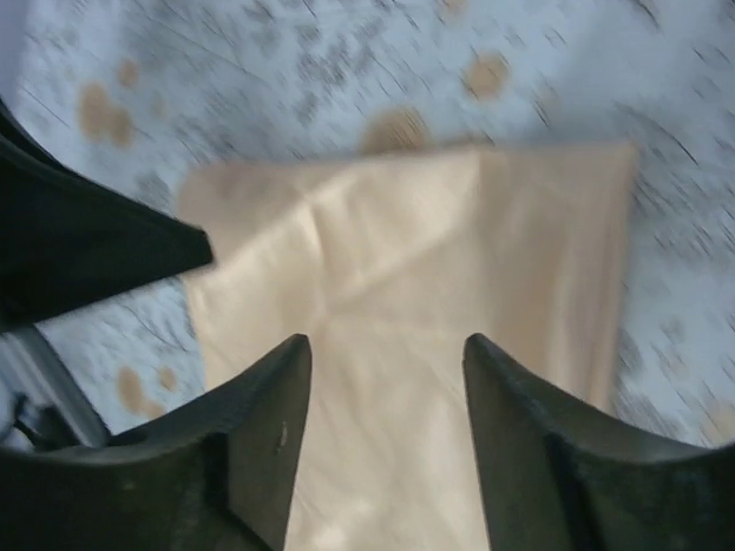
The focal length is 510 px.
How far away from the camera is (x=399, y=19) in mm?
239

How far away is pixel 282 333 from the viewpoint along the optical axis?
0.30 metres

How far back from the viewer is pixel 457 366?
23.9 centimetres

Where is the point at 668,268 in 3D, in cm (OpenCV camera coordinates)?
(11.2, -0.3, 18.4)

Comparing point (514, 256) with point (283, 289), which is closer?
point (514, 256)

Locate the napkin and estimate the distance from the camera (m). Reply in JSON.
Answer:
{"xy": [414, 253], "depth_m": 0.247}

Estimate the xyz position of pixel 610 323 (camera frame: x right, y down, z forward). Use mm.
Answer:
(97, 19, 198)

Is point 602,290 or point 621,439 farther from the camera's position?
point 602,290

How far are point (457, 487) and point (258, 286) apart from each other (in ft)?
0.53

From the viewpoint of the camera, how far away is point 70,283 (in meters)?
0.20

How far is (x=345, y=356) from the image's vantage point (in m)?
0.28

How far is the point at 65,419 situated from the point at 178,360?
198 millimetres

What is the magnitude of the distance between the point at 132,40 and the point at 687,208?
360mm

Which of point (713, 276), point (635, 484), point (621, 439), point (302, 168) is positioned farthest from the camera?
point (302, 168)

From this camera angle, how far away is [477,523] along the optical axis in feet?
0.79

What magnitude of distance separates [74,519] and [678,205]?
7.86 inches

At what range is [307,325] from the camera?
0.952 feet

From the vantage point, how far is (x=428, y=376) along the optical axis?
24.9 centimetres
